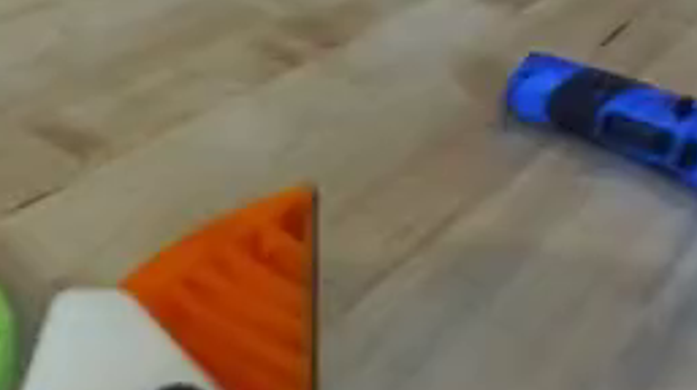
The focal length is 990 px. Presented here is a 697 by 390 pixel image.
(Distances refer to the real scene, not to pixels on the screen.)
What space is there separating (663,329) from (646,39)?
11.56 inches

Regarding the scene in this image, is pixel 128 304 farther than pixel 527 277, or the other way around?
pixel 527 277

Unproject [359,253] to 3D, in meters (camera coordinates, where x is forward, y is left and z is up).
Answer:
(0.449, -0.005, -0.026)

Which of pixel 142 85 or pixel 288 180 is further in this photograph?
pixel 142 85

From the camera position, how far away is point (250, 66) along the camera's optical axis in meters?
0.561

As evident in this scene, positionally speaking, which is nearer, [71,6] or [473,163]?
[473,163]

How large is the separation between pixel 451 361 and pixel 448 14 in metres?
0.314

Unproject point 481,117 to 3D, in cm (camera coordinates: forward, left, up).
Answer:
(56.1, -7.5, 4.4)

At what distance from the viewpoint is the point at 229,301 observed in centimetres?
12.4

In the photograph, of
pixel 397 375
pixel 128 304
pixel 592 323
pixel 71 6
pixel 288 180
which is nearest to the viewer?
pixel 128 304

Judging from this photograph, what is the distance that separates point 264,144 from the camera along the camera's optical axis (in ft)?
1.649

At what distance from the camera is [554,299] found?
450 millimetres

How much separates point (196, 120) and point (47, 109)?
7.5 centimetres

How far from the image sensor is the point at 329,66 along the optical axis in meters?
0.577

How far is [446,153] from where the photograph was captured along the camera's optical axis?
52.7 cm

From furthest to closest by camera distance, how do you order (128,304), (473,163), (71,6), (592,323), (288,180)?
(71,6) > (473,163) > (288,180) > (592,323) > (128,304)

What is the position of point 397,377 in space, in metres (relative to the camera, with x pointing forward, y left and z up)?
(0.394, -0.019, -0.073)

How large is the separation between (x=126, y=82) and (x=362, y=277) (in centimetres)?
18.2

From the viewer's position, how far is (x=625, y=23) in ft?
2.295

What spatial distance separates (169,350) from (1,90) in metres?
0.421

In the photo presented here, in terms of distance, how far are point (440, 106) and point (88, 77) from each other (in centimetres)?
19.6

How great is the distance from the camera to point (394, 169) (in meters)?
0.506

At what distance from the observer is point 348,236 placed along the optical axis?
45.7 centimetres
